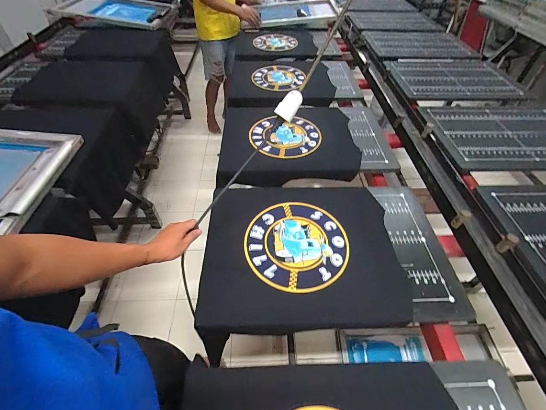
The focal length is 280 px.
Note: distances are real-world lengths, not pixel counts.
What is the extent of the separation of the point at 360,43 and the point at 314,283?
1.68 m

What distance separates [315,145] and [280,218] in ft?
1.23

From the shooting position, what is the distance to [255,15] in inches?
92.62

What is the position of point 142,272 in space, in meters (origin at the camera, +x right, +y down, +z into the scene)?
(-0.749, 0.390, 1.593)

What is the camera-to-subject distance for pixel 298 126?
3.583 ft

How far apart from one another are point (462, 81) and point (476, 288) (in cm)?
111.8

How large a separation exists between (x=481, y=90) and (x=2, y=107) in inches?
88.73

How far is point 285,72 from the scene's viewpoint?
144.3 centimetres

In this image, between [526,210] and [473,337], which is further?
[473,337]

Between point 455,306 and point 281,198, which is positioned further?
point 281,198

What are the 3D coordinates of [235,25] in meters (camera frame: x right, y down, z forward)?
(-0.293, -1.381, 2.138)

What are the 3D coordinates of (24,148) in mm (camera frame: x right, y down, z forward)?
(-878, -200, 978)

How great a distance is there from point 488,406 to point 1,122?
1.91 m

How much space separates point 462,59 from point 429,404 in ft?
6.08

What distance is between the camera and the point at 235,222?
75.1 centimetres

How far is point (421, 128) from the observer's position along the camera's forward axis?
103.1 cm

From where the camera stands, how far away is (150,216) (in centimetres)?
181.6

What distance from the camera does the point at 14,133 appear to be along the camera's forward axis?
979 millimetres

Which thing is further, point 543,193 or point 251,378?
point 543,193

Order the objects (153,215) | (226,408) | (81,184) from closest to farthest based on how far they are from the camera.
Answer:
(226,408) < (81,184) < (153,215)

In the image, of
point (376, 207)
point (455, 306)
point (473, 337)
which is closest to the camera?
point (455, 306)

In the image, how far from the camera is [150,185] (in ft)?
7.51

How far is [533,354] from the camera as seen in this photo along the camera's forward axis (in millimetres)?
534
